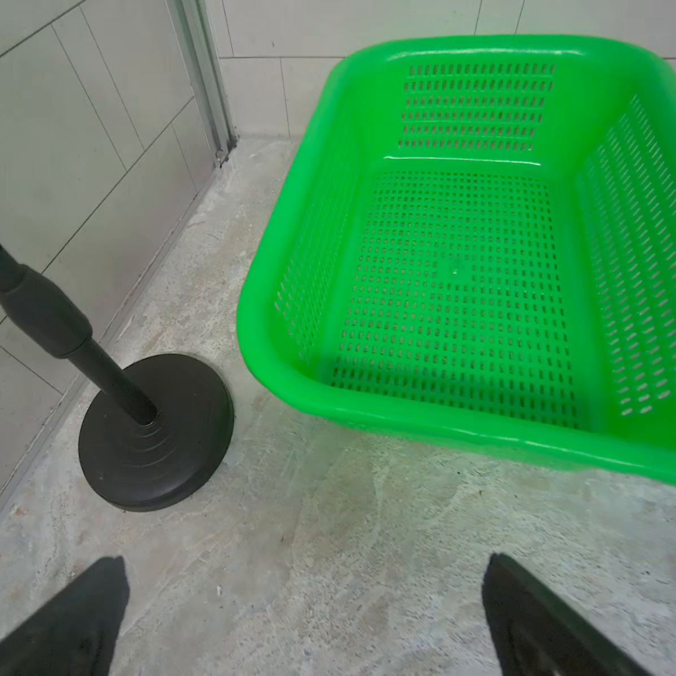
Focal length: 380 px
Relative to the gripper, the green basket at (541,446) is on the right.
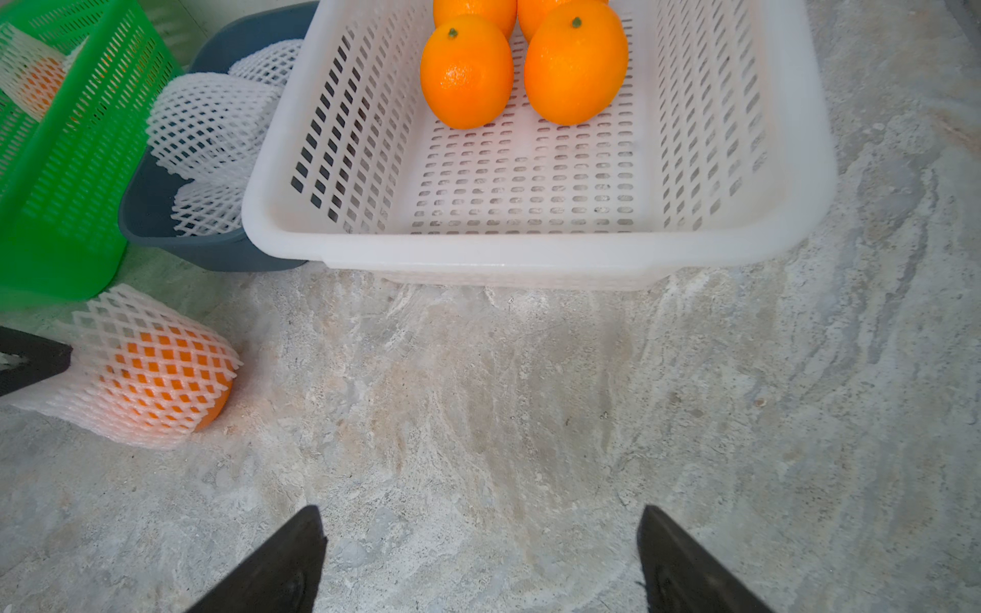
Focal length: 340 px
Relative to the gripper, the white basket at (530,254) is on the right.
